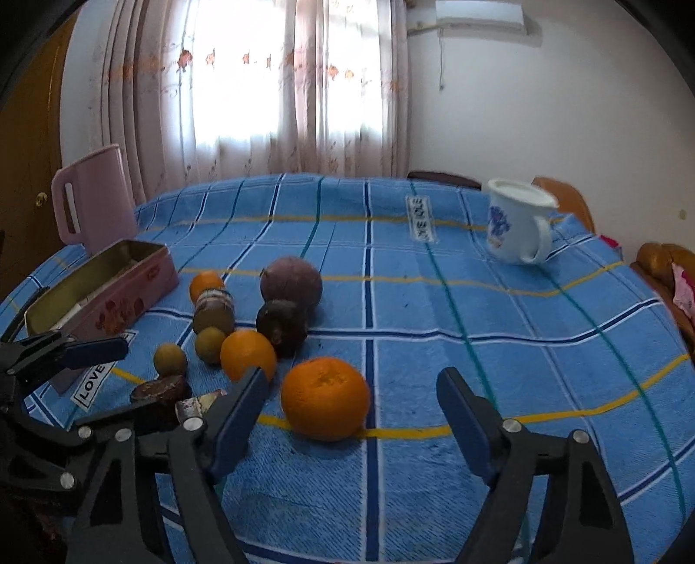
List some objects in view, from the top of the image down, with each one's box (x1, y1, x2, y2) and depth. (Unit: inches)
1. white floral mug: [487, 179, 558, 265], 10.8 in
2. orange fruit: [189, 270, 225, 304], 8.3 in
3. small brown longan: [194, 326, 227, 365], 6.5 in
4. orange fruit: [220, 329, 277, 382], 5.8 in
5. small brown longan: [153, 343, 188, 378], 5.8 in
6. orange fruit: [281, 357, 371, 442], 4.7 in

